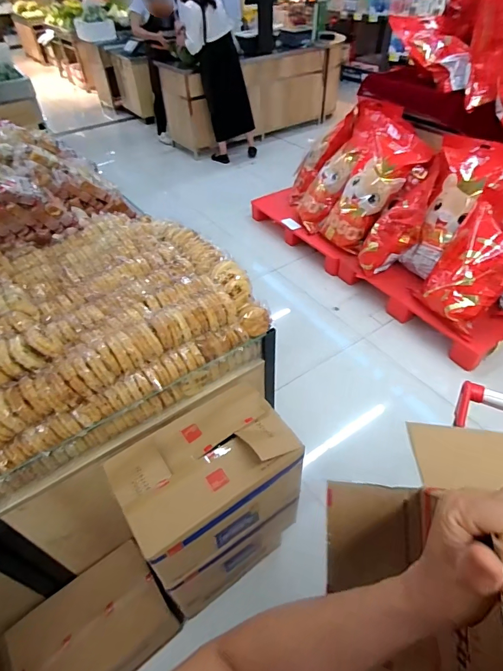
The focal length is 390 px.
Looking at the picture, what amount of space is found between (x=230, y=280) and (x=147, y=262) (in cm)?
25.0

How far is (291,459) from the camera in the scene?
91.6 cm

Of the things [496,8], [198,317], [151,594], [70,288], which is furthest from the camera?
[496,8]

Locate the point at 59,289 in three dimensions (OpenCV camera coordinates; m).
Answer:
(-0.502, -0.121, 1.012)

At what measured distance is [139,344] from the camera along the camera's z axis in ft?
2.76

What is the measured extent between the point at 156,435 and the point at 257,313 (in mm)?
392

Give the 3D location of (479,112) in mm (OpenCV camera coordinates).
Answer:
(1147, -1120, 1941)

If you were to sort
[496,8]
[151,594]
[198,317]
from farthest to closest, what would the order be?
[496,8], [151,594], [198,317]

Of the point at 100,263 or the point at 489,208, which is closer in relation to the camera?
the point at 100,263

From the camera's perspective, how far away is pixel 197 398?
103.5cm

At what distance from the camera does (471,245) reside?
1.88 m

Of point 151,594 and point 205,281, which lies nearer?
point 205,281

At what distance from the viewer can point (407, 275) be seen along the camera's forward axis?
7.246ft

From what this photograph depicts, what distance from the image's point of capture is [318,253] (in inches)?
102.38

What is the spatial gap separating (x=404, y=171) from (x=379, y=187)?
151 millimetres

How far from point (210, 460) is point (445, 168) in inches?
78.60

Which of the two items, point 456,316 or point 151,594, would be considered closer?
point 151,594

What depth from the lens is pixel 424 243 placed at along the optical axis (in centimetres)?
212.2

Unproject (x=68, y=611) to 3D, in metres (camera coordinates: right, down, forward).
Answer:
(-0.492, 0.739, 1.037)

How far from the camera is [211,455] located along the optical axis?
90.7cm

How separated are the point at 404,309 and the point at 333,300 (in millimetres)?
441

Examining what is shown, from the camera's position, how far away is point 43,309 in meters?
0.95

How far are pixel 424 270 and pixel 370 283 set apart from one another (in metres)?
0.30
